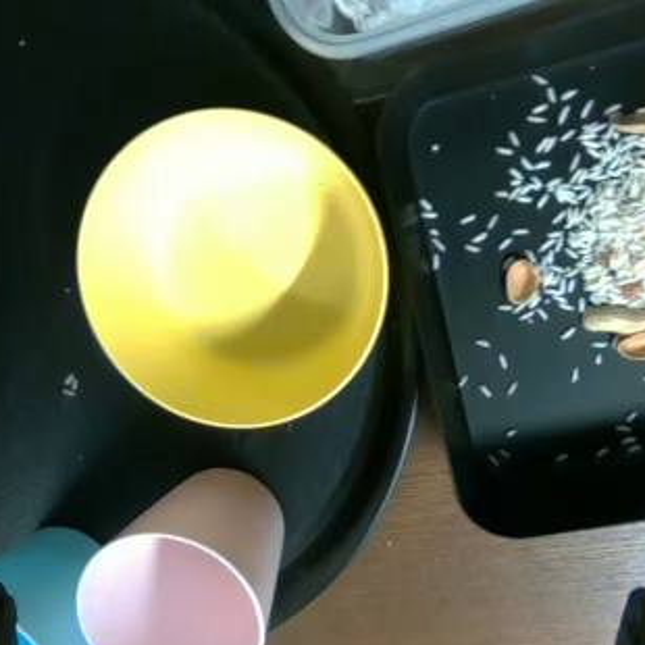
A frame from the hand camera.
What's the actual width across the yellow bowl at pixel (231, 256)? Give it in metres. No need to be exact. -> 0.13
